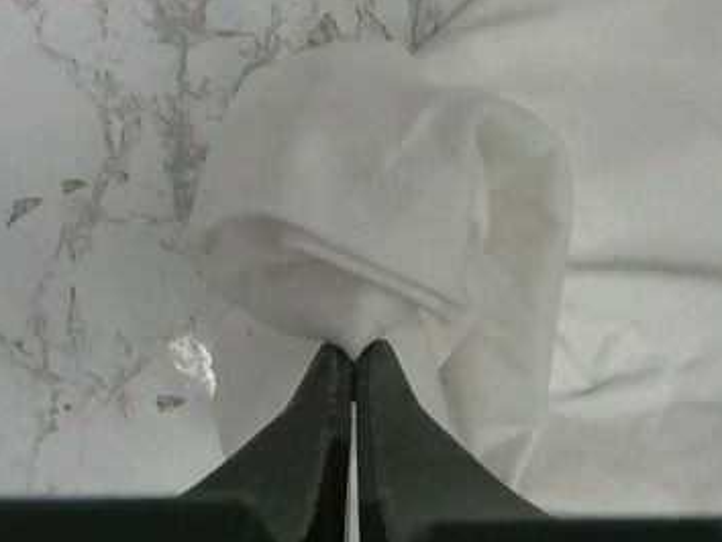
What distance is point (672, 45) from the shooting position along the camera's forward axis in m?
0.314

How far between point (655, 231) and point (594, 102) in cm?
5.7

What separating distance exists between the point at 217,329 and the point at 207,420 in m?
0.036

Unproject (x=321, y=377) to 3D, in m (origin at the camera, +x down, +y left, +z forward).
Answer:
(0.016, 0.006, 0.121)

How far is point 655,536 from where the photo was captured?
0.034 metres

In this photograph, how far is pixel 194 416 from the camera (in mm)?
308

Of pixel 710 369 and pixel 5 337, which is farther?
pixel 710 369

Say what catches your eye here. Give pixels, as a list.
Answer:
- white t-shirt [374,202]

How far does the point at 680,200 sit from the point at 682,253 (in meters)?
0.021

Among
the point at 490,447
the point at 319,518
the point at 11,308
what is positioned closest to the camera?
the point at 319,518

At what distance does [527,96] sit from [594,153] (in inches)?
1.38

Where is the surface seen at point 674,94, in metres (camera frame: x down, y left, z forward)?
(-0.070, -0.125, 0.315)

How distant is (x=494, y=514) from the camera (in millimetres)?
74

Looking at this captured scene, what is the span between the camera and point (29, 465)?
12.00 inches

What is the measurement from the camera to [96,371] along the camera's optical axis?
30.5cm

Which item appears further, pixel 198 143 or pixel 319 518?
pixel 198 143

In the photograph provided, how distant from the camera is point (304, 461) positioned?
0.089 m

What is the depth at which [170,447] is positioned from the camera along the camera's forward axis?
0.308m
